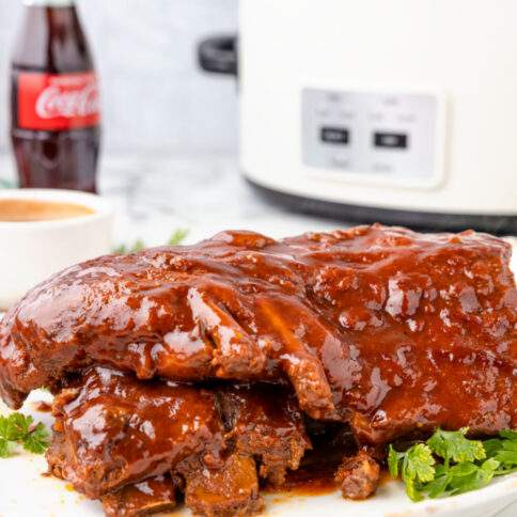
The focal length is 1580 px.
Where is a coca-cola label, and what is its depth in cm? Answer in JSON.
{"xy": [58, 100], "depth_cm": 115.8}
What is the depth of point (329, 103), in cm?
110.5
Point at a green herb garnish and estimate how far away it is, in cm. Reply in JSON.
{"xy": [142, 245], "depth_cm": 106.8}
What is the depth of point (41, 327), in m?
0.731
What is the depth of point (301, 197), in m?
1.150
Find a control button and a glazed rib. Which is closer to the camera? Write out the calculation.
Control button: at (390, 140), depth: about 109.4 cm
Glazed rib: at (130, 431), depth: about 71.8 cm
Comparison: 71.8 < 109.4
Answer: glazed rib
